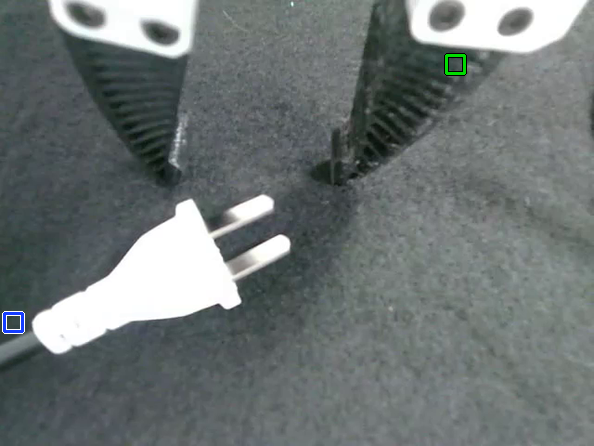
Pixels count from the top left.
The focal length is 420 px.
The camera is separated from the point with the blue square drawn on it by 3.8 inches.
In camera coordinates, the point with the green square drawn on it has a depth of 3.3 inches.
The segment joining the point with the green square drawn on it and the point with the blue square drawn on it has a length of 4.4 inches.
